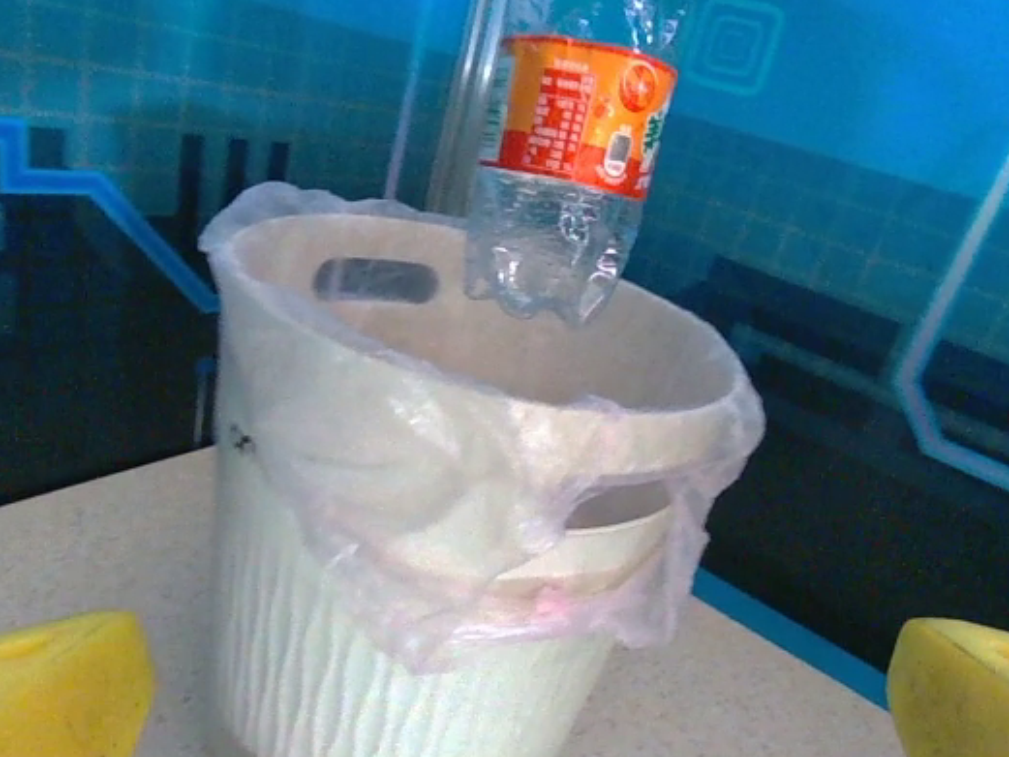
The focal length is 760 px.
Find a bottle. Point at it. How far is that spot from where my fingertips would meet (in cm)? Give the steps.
Where the fingertips would meet: pixel (517, 655), depth ≈ 9.3 cm
Bottle: pixel (587, 74), depth ≈ 23.4 cm
Ahead = object depth - fingertip depth = 23.4 - 9.3 = 14.1 cm
Right of the fingertips ≈ 2.4 cm
Down from the fingertips ≈ -12.9 cm
Distance = √(ahead² + right² + down²) = √(14.1² + 2.4² + (-12.9)²) = 19.3 cm
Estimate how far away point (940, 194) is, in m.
0.600
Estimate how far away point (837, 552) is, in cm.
69.8
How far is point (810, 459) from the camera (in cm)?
69.6
